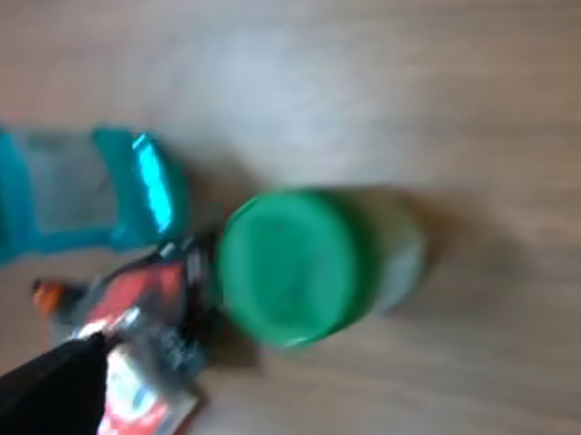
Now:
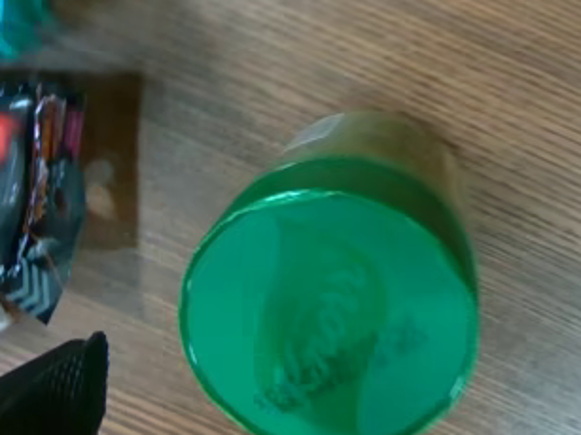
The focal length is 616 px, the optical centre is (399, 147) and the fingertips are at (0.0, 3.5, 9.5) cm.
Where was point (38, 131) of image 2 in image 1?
[189, 268]
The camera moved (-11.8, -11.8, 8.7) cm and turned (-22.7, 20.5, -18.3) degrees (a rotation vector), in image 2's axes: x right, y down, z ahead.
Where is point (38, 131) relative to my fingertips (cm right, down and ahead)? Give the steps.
Match in image 1: (189, 268)
Lens distortion: small
With the camera's turn undone = (189, 268) rotated by (22.7, -20.5, 18.3) degrees = (-108, -113)
Shift in y = -113 - 131 = -244 px
Pixels from centre = -113 - 147 = -260 px
Depth = (focal length * move down - pixels from centre * move ahead) / shift = (616 * (-11.8) - (-260) * 8.7) / (-244) = (-7268.8 - (-2262)) / (-244) = -5006.8 / (-244) = 20.5 cm
Right of the camera = (x - centre x) * depth / focal length = (38 - 399) * 20.5 / 616 = -12.0 cm
Down from the camera = (y - centre y) * depth / focal length = (131 - 147) * 20.5 / 616 = -0.5 cm
Offset = (right, down, depth) - fingertips = (-12.0, -0.5, 20.5) - (0.0, 3.5, 9.5) = (-12.0, -4.0, 11.0) cm
Between the fingers? no
